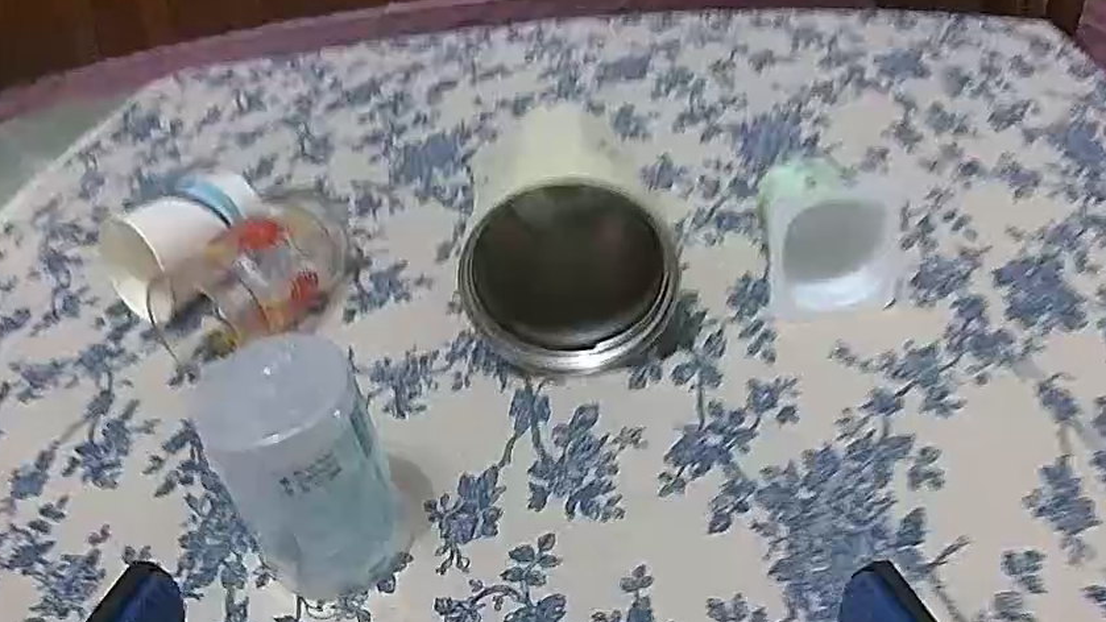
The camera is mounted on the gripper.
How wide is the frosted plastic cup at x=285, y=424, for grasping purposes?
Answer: About 5.2 cm, judging by the image.
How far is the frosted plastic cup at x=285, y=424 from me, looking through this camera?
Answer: Depth: 24.1 cm.
